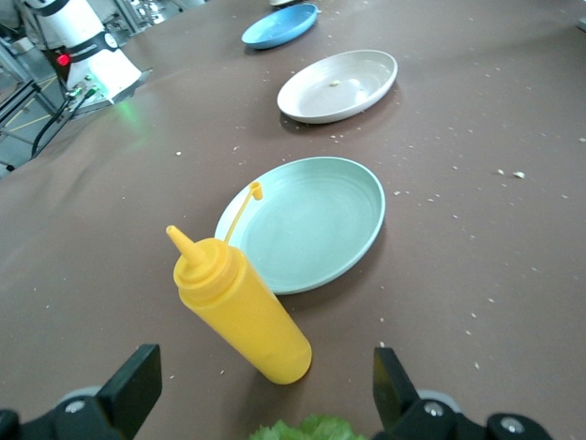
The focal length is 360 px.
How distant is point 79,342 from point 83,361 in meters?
0.031

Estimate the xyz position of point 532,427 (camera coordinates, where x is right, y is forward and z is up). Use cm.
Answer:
(6.2, 9.3, -5.4)

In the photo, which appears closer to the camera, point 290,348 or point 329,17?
point 290,348

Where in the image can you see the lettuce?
[302,434]

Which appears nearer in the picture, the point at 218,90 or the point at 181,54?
the point at 218,90

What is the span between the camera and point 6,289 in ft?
1.808

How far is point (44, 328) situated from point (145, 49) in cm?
116.6

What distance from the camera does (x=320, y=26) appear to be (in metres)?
0.863

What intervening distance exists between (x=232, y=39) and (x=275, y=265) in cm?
86.7

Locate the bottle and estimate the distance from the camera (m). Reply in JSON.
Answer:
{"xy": [238, 311], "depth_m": 0.229}

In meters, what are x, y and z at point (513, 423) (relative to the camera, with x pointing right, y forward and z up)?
(0.058, 0.094, -0.054)

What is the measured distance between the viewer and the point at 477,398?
0.828ft

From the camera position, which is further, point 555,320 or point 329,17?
point 329,17

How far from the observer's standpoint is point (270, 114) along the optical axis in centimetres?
64.5

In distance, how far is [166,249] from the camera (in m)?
0.488

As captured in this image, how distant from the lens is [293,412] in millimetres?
289

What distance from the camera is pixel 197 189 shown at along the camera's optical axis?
561 millimetres

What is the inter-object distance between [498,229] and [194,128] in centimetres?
57.3

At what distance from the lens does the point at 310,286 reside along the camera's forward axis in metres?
0.334
